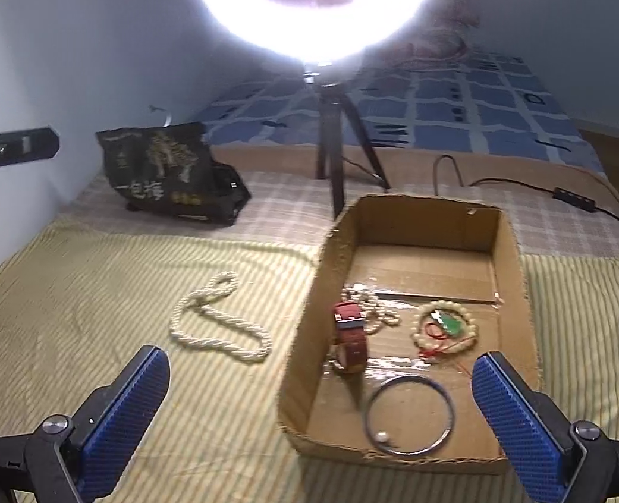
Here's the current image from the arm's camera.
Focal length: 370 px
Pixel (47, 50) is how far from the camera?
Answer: Roughly 494 mm.
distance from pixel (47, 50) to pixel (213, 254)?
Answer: Roughly 552 mm.
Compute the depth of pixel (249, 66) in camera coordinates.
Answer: Roughly 1182 mm.
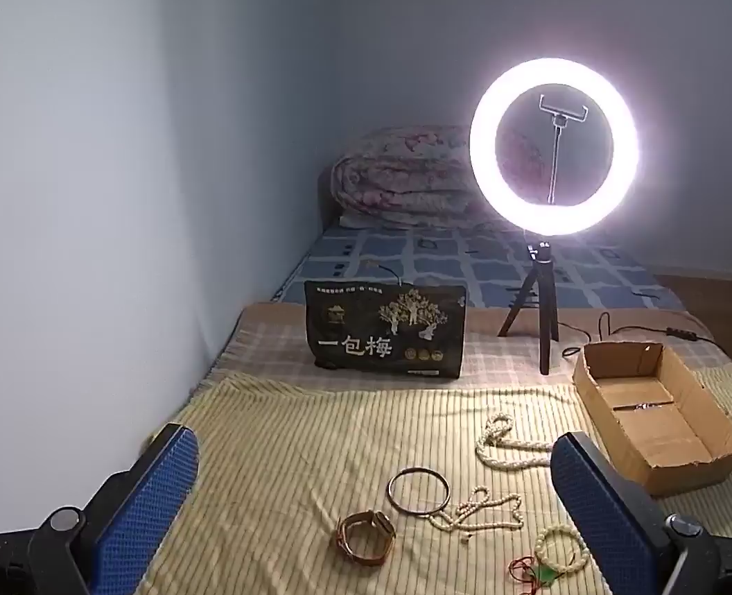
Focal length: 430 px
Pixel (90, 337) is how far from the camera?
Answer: Roughly 408 mm.
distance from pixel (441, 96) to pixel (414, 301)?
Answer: Roughly 1385 mm.
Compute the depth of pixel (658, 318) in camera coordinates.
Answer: Roughly 780 mm.
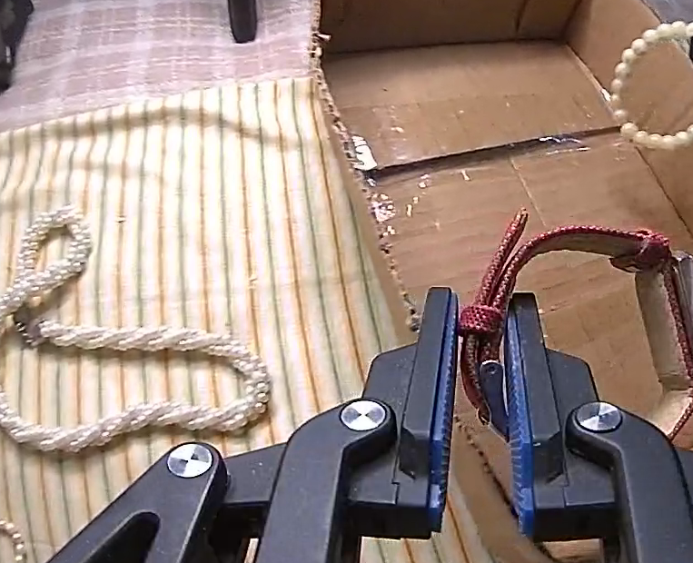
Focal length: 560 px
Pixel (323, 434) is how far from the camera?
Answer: Roughly 79 mm.
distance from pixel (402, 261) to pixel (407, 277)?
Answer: Roughly 8 mm.
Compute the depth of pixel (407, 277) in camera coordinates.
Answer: Roughly 227 mm.
